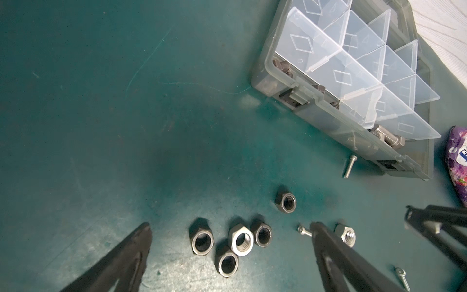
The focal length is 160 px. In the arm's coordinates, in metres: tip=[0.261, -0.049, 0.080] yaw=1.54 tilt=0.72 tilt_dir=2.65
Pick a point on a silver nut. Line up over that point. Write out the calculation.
Silver nut: pixel (241, 240)
Spot straight below the gripper: (201, 209)
Offset right in the image ≈ 0.040 m
Offset up in the image ≈ -0.031 m
Image right, in the arm's axes = (cos(yaw), sin(yaw)) = (cos(1.54), sin(1.54)) = (0.031, 1.000)
Image up, in the arm's axes = (-sin(yaw), cos(yaw)) = (-1.000, 0.031)
Move = offset right * image right + offset up * image up = 0.040 * (0.031, 1.000) + (-0.031) * (-1.000, 0.031) = (0.032, 0.039) m
Target = tip + move = (0.261, -0.049) + (0.032, 0.039) = (0.293, -0.010) m
Length of the move = sqrt(0.032^2 + 0.039^2) = 0.050 m
Lined up to begin with (within 0.02 m)? 0.050 >= 0.02, so no
